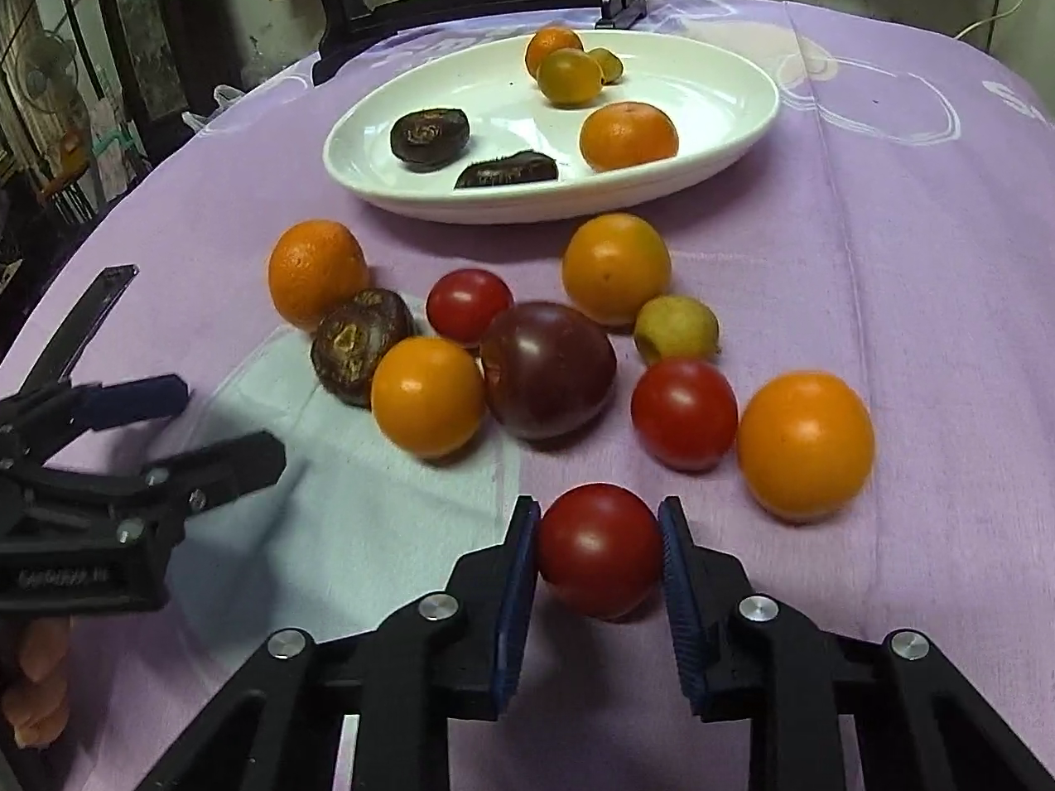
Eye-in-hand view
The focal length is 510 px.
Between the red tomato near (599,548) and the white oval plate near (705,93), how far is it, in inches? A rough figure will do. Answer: 11
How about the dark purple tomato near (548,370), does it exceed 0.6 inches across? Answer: yes
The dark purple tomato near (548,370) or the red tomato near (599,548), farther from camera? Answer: dark purple tomato
